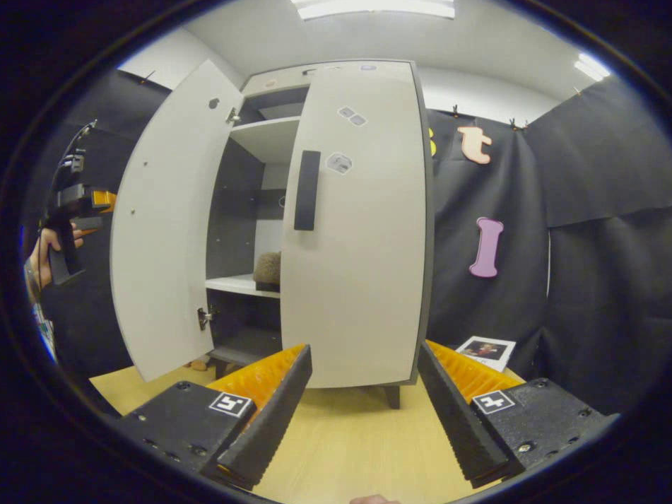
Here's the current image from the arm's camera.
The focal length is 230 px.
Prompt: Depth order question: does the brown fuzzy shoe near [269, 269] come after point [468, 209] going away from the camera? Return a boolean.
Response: false

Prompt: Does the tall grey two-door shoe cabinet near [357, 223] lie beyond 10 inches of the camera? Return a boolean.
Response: true

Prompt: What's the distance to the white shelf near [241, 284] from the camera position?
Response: Around 490 millimetres.

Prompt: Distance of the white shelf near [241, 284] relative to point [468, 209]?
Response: About 968 millimetres.

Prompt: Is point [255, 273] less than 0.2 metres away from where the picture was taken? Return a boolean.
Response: false

